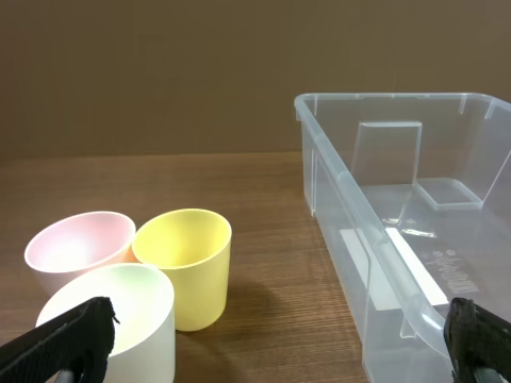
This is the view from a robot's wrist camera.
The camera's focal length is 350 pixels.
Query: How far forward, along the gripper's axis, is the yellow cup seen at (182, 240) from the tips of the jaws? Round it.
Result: 19 centimeters from the fingertips.
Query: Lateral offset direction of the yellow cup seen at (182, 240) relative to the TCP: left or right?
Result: Going by the photo, left.
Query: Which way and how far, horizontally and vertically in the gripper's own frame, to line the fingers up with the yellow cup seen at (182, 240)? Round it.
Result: You'd move 9 centimeters left and 11 centimeters down.
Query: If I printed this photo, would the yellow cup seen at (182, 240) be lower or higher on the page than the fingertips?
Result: The yellow cup seen at (182, 240) is higher in the photo.
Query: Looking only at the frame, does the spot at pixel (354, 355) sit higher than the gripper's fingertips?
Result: No.
